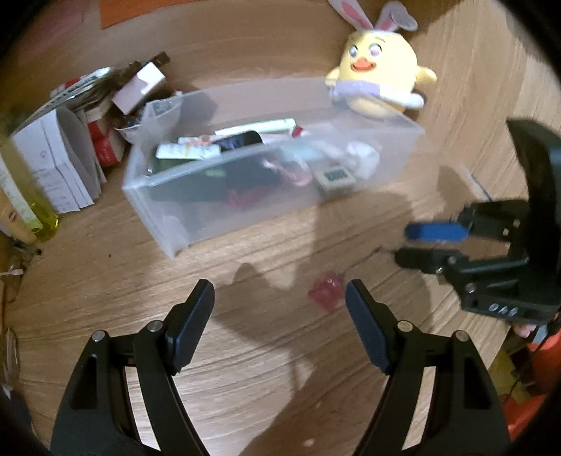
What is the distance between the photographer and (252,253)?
0.538 feet

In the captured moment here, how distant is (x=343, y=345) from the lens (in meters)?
0.122

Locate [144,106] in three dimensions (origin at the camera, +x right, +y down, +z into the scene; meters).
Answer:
(-0.181, -0.161, 0.210)

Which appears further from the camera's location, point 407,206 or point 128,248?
point 407,206

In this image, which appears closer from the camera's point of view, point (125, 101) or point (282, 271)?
point (282, 271)

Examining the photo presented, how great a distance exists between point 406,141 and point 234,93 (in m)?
0.200

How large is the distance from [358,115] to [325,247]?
196 millimetres

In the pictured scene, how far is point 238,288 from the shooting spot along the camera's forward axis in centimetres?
14.6

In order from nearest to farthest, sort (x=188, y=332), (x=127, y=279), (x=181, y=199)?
(x=188, y=332), (x=181, y=199), (x=127, y=279)

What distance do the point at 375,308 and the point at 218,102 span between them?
0.257m

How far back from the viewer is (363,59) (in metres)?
0.253

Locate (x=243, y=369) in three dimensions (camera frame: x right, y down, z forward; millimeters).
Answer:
(-23, 89, 111)

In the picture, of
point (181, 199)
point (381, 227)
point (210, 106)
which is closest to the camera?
point (181, 199)

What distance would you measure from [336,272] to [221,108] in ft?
0.735

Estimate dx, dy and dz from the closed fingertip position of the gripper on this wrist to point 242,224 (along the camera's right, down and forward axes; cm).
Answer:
(-3.1, -3.7, 4.2)

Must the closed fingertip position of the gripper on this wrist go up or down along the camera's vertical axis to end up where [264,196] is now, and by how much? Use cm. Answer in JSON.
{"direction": "up", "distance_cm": 5.7}

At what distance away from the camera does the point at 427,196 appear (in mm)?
216

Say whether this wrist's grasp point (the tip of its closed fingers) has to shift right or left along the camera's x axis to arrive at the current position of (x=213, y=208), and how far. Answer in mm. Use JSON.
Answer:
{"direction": "left", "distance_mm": 46}

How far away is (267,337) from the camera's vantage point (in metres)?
0.126

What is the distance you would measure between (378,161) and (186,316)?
193mm

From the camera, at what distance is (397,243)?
0.568 feet

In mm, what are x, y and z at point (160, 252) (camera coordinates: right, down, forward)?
(-101, 21, 160)

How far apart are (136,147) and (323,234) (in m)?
0.161

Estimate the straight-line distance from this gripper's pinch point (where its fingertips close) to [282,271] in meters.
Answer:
0.025

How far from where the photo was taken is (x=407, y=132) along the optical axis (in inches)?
6.30

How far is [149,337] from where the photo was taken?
0.199 ft
